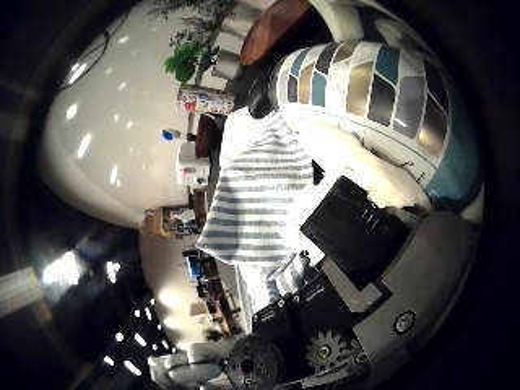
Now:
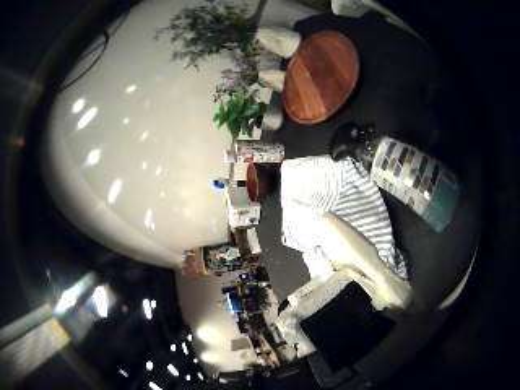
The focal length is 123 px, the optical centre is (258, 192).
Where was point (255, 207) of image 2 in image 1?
[203, 166]
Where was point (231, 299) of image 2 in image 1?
[191, 263]
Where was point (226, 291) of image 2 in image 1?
[186, 255]
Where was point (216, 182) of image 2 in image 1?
[166, 133]
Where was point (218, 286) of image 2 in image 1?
[178, 249]
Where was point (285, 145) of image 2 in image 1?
[237, 97]
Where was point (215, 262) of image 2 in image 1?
[171, 223]
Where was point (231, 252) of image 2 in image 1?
[187, 214]
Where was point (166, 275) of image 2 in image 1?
[128, 235]
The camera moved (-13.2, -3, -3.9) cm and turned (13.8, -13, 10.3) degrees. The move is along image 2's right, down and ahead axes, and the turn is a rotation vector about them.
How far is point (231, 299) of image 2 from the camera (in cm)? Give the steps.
Same point in image 1: (191, 263)
Lens distortion: too large to triangulate
Depth: about 377.0 cm
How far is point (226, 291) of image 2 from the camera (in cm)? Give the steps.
Same point in image 1: (186, 255)
Lens distortion: too large to triangulate
Depth: about 420.2 cm
